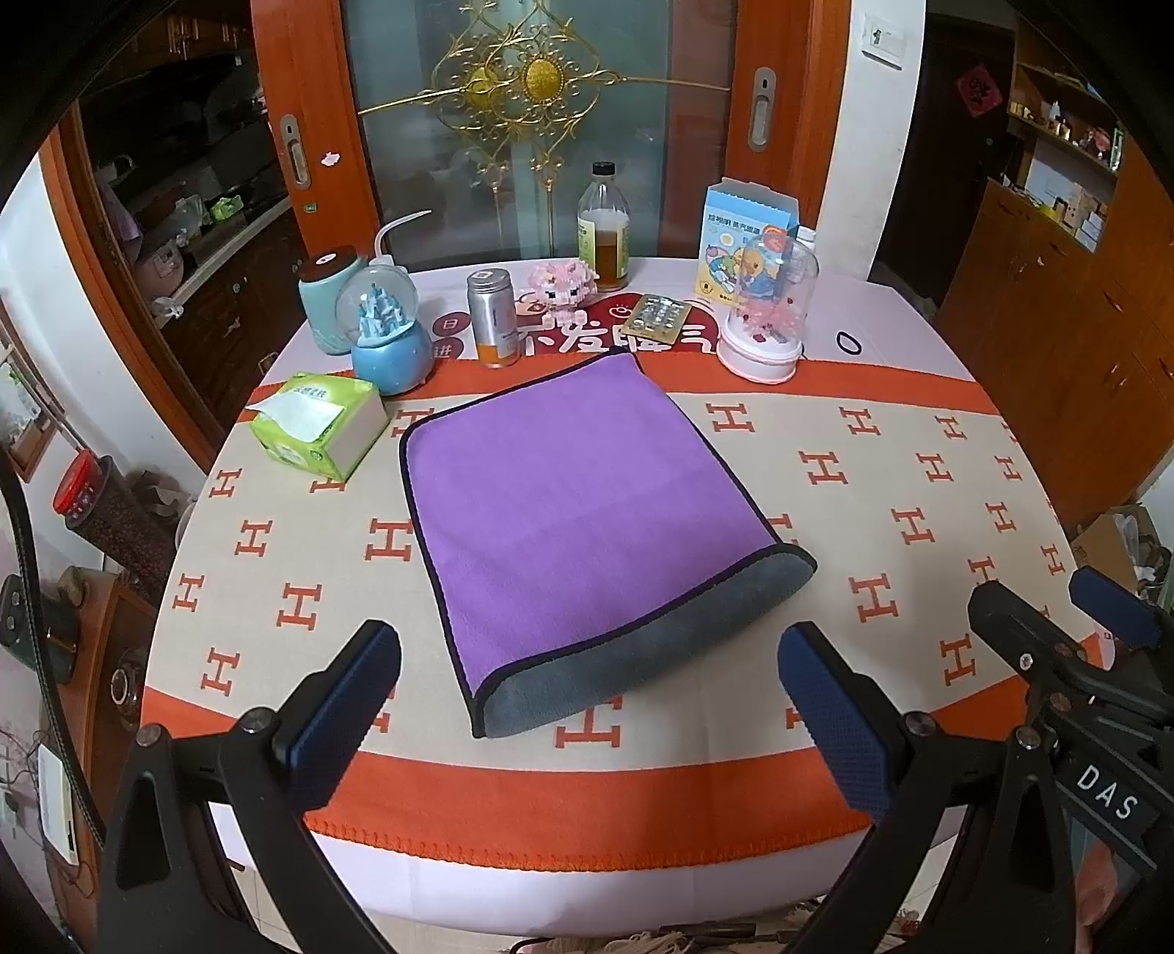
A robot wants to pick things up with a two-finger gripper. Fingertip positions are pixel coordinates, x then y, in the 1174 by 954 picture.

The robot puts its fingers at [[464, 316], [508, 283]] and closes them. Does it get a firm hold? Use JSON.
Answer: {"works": true}

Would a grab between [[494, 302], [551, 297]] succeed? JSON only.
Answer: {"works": false, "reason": "finger_hits_object"}

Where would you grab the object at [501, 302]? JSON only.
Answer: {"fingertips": [[460, 307], [522, 296]]}

